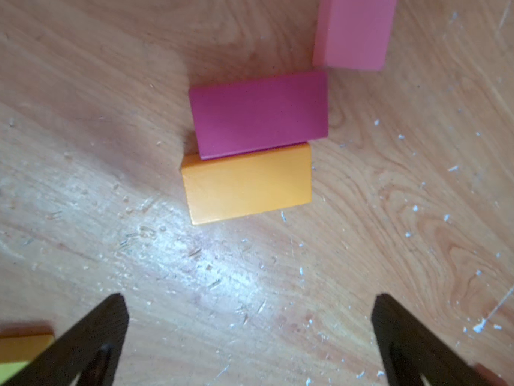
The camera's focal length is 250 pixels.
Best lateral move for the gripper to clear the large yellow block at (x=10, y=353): right.
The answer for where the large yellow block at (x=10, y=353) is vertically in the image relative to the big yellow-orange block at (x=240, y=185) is down.
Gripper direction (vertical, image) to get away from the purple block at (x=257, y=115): down.
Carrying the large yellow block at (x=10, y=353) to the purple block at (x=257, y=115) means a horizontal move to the right in the frame.
